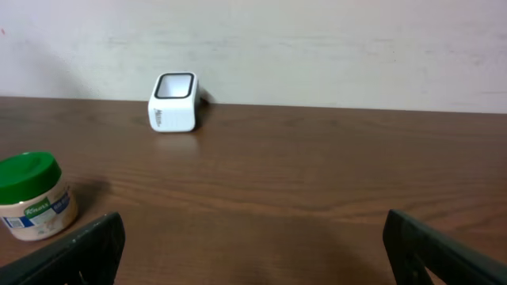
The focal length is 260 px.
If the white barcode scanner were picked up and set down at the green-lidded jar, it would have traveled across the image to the left.
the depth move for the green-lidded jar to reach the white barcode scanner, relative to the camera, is farther
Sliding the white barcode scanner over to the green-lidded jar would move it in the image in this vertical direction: down.
